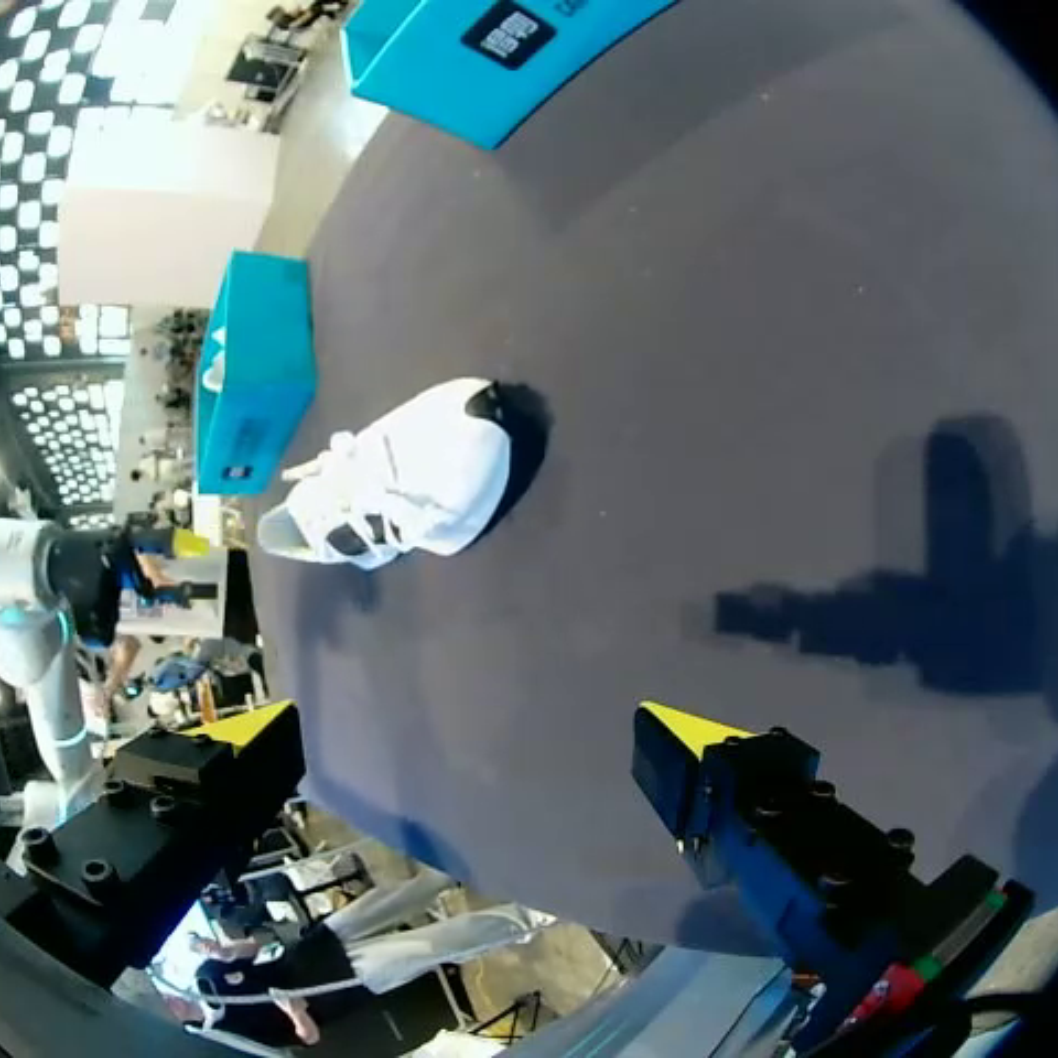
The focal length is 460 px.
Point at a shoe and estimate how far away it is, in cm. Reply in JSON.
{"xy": [397, 486], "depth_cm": 31.1}
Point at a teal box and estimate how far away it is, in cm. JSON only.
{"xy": [245, 424], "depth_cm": 63.0}
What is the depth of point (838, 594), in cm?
15.9
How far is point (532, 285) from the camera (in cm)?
29.0
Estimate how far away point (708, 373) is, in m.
0.20
